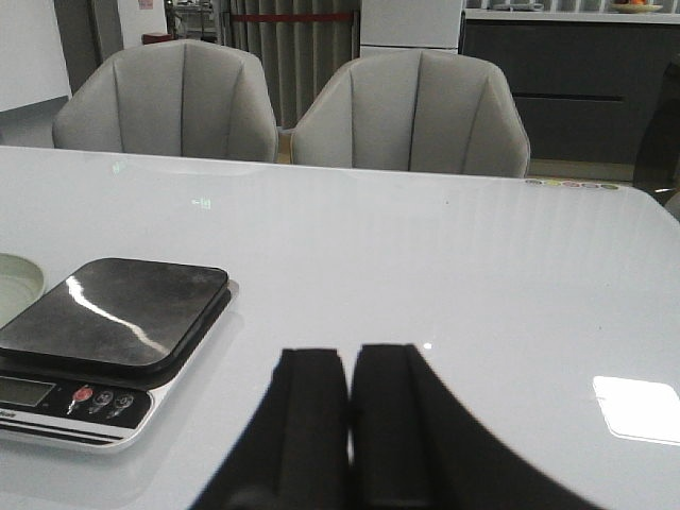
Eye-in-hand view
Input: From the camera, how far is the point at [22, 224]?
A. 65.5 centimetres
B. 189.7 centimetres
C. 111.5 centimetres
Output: A.
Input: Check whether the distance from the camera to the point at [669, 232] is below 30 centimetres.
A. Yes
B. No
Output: B.
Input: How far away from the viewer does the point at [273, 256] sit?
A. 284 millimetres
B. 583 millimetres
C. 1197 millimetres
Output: B.
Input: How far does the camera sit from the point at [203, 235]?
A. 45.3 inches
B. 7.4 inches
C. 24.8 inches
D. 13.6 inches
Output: C.
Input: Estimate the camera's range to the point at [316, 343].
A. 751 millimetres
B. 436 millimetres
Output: B.
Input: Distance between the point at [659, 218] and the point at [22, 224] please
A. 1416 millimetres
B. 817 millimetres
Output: B.
